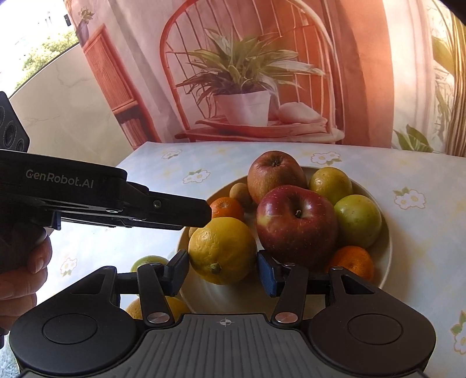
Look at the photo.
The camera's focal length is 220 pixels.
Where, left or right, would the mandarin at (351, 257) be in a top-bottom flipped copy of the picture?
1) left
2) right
2
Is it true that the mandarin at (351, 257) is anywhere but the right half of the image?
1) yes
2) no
2
